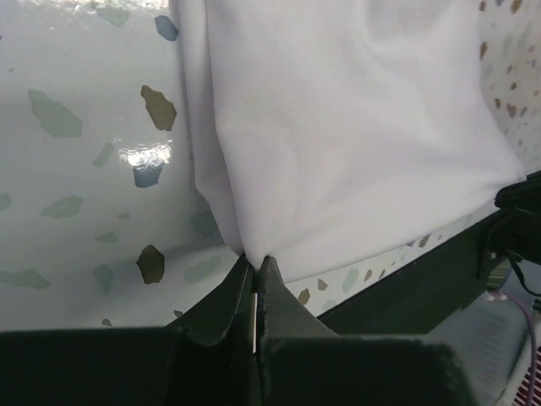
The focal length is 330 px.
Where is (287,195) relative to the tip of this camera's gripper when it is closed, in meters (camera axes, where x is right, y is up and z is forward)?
(0.014, 0.029, 0.013)

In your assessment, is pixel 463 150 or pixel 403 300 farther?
pixel 403 300

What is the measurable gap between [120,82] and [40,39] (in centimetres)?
2.6

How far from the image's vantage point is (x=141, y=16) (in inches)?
4.74

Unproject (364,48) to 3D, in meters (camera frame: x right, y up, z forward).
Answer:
(0.050, 0.088, 0.184)

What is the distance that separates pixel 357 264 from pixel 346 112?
12.4 centimetres

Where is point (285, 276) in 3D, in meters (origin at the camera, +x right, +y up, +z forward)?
(0.005, -0.035, 0.165)

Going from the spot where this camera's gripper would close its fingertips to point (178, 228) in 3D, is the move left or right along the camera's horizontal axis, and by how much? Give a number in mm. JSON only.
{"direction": "left", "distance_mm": 38}

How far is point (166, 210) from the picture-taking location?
0.491 feet

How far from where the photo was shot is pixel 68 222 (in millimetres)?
127

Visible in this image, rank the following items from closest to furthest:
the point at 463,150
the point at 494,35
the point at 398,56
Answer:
the point at 398,56, the point at 463,150, the point at 494,35

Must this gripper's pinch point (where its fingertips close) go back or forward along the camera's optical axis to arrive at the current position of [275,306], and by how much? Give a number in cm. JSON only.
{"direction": "back", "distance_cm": 6.2}

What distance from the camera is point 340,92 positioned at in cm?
18.0

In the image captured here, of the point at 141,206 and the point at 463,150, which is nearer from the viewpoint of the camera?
the point at 141,206

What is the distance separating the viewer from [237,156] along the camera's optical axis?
14.5 cm

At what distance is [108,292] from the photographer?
14.5cm

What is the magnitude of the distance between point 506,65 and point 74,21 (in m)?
0.349

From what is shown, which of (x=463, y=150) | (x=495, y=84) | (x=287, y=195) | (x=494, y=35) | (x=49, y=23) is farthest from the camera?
(x=495, y=84)

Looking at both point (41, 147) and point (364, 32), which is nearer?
point (41, 147)

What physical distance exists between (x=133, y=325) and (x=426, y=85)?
22.8cm

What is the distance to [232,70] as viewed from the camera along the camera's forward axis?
0.141m

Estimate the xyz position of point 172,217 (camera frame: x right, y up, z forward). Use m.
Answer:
(-0.048, -0.006, 0.153)

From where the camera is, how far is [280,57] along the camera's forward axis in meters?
0.154

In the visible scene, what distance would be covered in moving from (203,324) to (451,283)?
37.6 cm

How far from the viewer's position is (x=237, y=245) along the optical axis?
149mm

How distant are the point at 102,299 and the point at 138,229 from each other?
0.115 feet

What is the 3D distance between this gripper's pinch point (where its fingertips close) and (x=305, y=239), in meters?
0.032
